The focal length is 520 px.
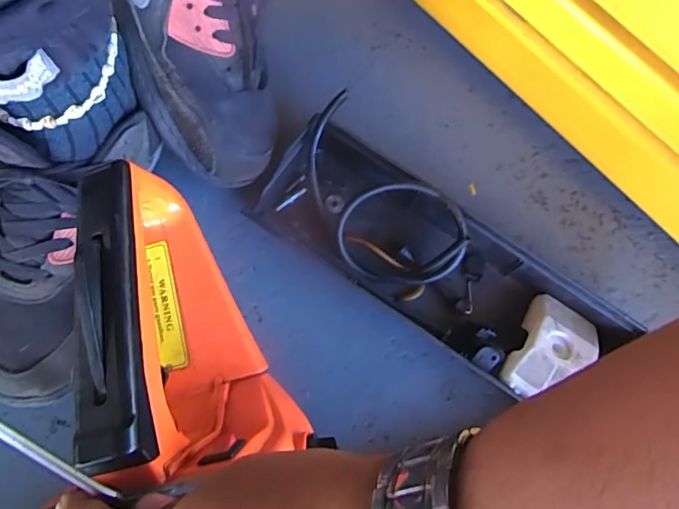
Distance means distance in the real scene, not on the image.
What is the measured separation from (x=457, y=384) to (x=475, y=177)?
168mm

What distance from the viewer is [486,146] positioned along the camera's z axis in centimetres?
44.4

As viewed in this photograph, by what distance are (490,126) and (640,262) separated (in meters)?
0.161

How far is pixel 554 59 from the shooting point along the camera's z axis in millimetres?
312

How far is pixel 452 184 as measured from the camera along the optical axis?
0.435m

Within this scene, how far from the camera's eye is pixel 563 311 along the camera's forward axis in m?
0.396

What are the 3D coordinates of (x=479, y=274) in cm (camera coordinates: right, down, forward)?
(10.7, 1.6, 40.6)

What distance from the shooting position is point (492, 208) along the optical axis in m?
0.428

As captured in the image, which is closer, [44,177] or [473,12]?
[44,177]

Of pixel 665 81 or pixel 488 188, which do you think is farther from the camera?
pixel 488 188

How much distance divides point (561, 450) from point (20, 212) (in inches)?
12.91

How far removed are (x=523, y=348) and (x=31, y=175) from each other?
1.100 feet

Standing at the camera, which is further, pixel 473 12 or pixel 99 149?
pixel 473 12

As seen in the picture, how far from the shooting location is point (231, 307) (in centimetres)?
30.8

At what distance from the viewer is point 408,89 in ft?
1.480

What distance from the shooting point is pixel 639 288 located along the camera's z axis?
16.56 inches

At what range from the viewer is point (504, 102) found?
44.9cm

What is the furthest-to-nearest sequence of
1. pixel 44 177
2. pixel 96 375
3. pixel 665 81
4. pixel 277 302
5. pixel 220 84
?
pixel 277 302 > pixel 220 84 > pixel 44 177 > pixel 665 81 > pixel 96 375

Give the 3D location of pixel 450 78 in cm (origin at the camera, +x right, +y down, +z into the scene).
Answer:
(9.6, -15.2, 45.6)

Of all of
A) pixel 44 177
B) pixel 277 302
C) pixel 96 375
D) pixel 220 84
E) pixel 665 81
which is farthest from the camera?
pixel 277 302

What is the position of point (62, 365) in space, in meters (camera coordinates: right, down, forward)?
(-0.182, 0.073, 0.336)

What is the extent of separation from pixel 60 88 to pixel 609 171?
39.0cm

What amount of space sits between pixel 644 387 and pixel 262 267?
1.105ft
